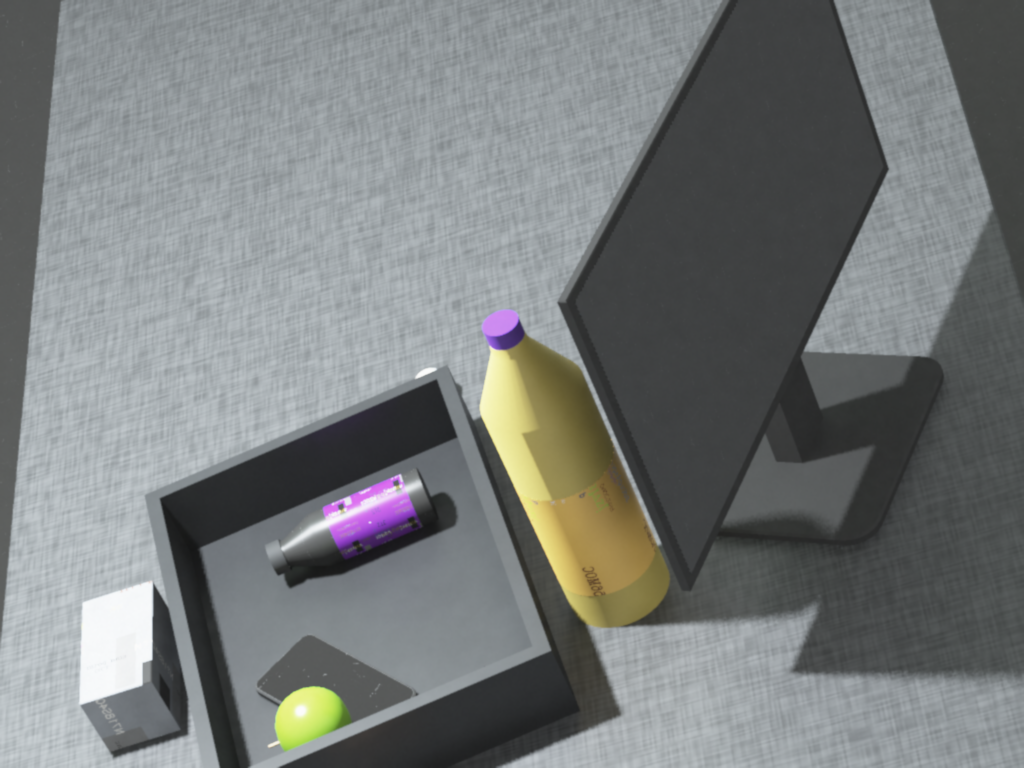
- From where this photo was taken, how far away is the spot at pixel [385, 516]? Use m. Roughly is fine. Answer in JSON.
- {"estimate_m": 2.7}
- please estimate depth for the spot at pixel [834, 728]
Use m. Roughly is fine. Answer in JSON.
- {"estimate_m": 2.4}
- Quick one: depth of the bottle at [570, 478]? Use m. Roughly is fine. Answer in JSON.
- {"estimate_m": 2.5}
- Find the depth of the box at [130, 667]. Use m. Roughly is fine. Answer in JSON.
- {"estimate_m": 2.6}
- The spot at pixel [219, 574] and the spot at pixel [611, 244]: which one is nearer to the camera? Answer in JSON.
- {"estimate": "spot at pixel [611, 244]"}
